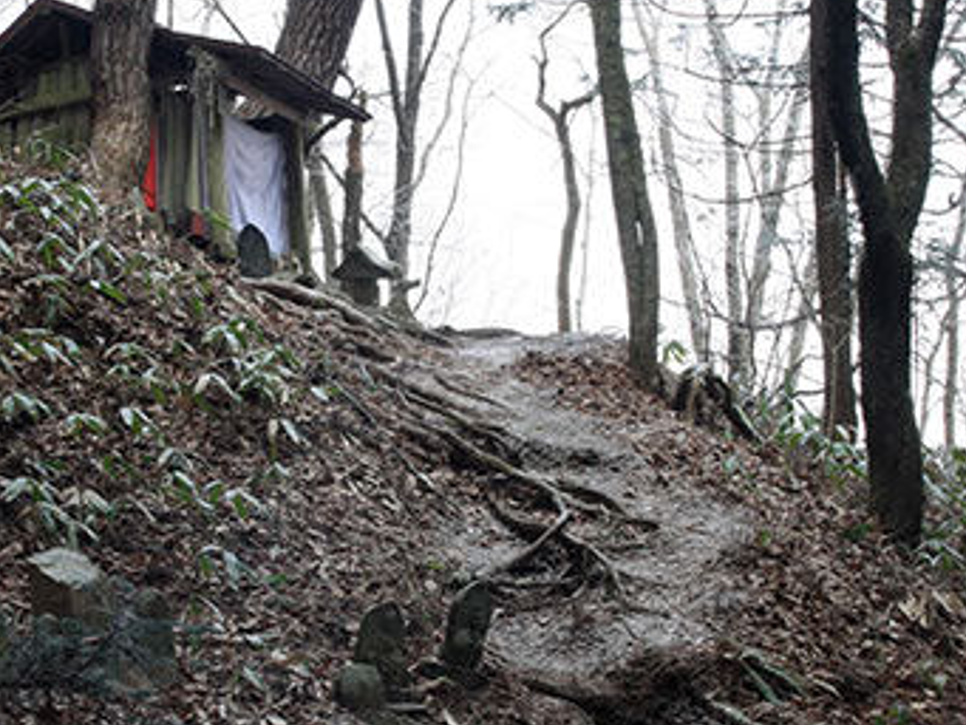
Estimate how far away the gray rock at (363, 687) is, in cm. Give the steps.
Edges: (333, 688), (385, 688)
True span ≈ 22.5 cm
Span in pixels = 385 - 333 = 52 px
Focal length ≈ 1060 px
Depth = focal length * true span / span in pixels = 1060 * 22.5 / 52 = 458.7 cm
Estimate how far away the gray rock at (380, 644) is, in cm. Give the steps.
Edges: (390, 602), (390, 687)
True span ≈ 38.9 cm
Span in pixels = 687 - 602 = 85 px
Depth = focal length * true span / span in pixels = 1060 * 38.9 / 85 = 485.1 cm
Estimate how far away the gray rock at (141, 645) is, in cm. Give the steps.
Edges: (151, 589), (139, 692)
True span ≈ 40.1 cm
Span in pixels = sqrt((151 - 139)^2 + (692 - 589)^2) = 104 px
Depth = focal length * true span / span in pixels = 1060 * 40.1 / 104 = 408.7 cm
